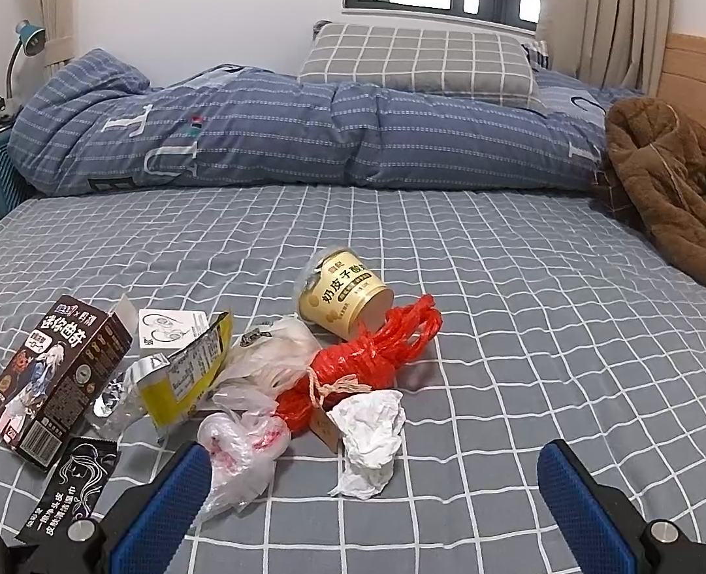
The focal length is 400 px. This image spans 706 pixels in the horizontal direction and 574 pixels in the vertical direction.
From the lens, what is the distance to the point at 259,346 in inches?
12.79

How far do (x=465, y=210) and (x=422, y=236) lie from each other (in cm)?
16.8

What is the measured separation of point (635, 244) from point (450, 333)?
21.95 inches

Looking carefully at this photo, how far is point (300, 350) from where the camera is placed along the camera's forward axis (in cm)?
32.5

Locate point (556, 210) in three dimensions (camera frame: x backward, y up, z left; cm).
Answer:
(-82.3, 18.5, -45.5)

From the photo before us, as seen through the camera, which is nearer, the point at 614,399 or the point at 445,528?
the point at 445,528

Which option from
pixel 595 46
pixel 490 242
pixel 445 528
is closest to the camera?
pixel 445 528

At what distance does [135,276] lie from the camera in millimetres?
527

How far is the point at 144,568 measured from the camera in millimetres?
58

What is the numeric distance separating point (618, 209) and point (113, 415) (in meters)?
0.99

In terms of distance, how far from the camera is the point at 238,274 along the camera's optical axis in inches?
20.72

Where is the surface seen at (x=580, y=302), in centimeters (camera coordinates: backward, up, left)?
(-46.7, -1.3, -29.5)

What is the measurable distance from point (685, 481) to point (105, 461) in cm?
49.5

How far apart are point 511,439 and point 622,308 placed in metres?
0.30

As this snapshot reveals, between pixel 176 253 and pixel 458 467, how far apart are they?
20.32 inches

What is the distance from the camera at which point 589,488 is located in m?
0.07

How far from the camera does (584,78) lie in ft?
3.51

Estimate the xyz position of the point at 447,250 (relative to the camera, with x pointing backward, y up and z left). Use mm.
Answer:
(-607, 58, -144)

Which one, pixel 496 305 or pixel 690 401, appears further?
pixel 496 305

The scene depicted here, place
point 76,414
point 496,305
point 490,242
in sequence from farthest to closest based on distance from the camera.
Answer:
point 490,242, point 496,305, point 76,414

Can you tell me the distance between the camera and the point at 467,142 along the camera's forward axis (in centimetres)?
80.5

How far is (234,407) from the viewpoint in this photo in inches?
11.14

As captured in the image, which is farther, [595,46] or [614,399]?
[595,46]
